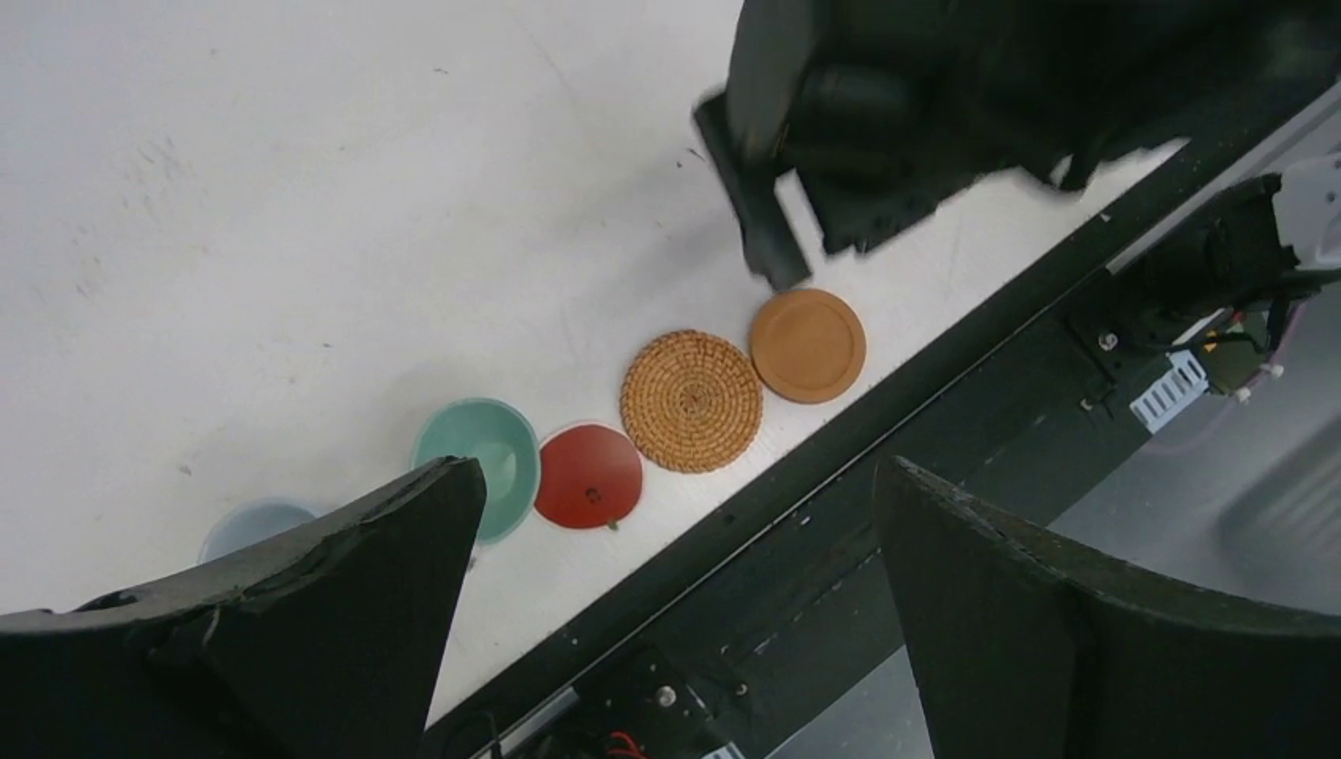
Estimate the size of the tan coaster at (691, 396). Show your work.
Physical span ≈ 10.7 cm
Opposite edges: (691, 331), (691, 472)
Span in pixels = 472 - 331 = 141 px
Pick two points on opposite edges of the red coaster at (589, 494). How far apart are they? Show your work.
Physical span ≈ 7.6 cm
Opposite edges: (588, 424), (588, 527)
Span in pixels = 527 - 424 = 103 px
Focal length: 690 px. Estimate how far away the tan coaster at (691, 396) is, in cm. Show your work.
Distance from the camera = focal length × physical span / span in pixels = 690 × 10.7 / 141 = 52.4 cm
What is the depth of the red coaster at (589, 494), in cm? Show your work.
Distance from the camera = focal length × physical span / span in pixels = 690 × 7.6 / 103 = 50.9 cm
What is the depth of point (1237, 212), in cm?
48.4
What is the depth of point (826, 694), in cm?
50.3
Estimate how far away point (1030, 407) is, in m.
0.542
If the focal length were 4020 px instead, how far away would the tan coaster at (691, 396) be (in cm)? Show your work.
Distance from the camera = focal length × physical span / span in pixels = 4020 × 10.7 / 141 = 305.1 cm
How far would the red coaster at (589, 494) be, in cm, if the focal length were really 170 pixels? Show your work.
Distance from the camera = focal length × physical span / span in pixels = 170 × 7.6 / 103 = 12.5 cm
